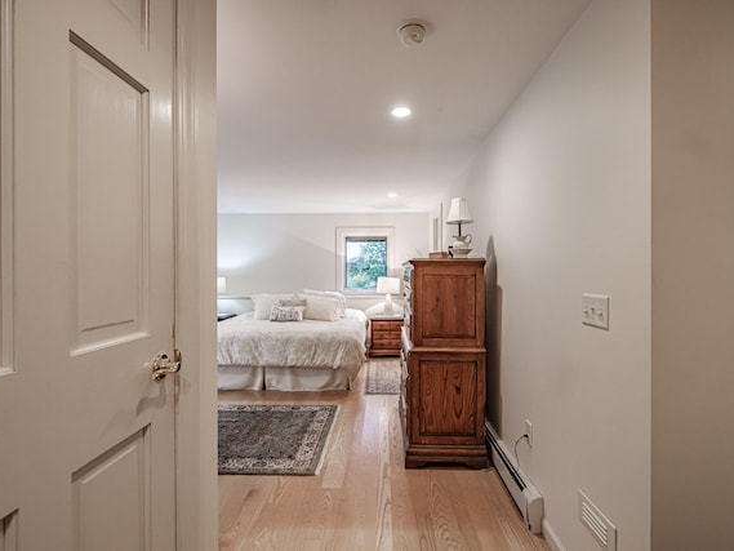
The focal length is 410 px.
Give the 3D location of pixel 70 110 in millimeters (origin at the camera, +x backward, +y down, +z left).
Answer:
(-781, -313, 561)

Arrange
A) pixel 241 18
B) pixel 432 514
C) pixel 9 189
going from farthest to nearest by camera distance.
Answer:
pixel 432 514 → pixel 241 18 → pixel 9 189

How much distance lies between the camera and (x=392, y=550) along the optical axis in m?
1.84

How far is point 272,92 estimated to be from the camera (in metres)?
2.32

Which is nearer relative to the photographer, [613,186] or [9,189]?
[9,189]

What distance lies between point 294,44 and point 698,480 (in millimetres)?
2200

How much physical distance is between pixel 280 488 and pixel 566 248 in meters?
2.04

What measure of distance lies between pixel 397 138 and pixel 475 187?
844 mm

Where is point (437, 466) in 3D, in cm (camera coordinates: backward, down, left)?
(-266, 126, -47)

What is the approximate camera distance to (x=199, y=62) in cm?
124

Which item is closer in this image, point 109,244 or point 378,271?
point 109,244

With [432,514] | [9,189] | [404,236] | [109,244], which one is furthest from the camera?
[404,236]

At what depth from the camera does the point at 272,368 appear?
4.38 metres

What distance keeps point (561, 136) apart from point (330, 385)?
337cm

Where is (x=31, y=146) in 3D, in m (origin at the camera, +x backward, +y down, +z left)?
(-0.69, -0.22, 0.56)

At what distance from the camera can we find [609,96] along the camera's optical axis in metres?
1.41

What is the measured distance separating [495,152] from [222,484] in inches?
110

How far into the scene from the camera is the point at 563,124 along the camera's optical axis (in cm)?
179

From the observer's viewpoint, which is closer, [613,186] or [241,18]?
[613,186]

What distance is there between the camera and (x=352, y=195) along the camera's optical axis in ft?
17.5

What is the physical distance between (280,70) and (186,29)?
0.94 meters

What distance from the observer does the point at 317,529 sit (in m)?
2.00

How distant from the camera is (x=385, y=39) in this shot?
1.78 meters
